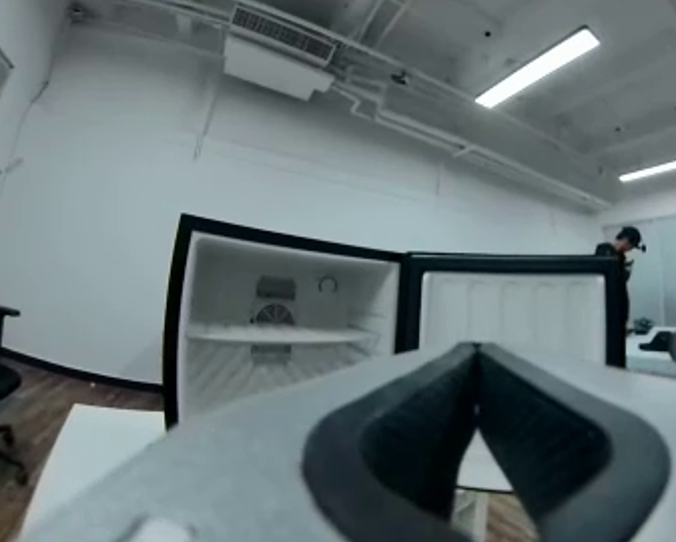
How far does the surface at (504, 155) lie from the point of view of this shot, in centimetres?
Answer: Roughly 322.3cm.
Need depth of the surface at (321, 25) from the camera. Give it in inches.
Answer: Roughly 94.6in.
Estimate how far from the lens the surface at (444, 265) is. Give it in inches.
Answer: Roughly 21.7in.
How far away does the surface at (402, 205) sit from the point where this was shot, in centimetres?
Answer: Roughly 327.8cm.
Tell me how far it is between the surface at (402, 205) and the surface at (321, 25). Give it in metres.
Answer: Roughly 2.056m.
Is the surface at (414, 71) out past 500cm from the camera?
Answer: No.
